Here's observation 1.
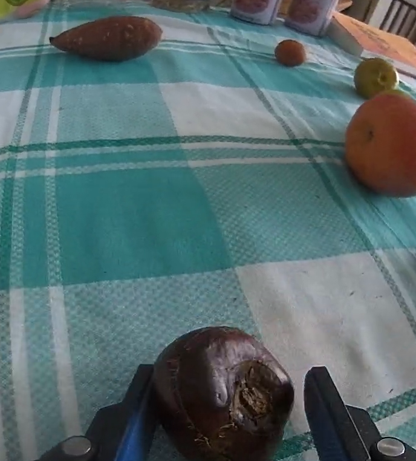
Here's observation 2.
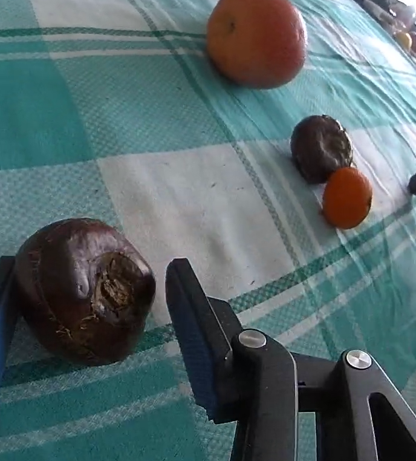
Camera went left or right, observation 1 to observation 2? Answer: Right.
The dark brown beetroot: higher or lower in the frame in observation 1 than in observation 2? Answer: Lower.
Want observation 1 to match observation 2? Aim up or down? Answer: Down.
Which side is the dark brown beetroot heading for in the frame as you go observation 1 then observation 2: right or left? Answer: Left.
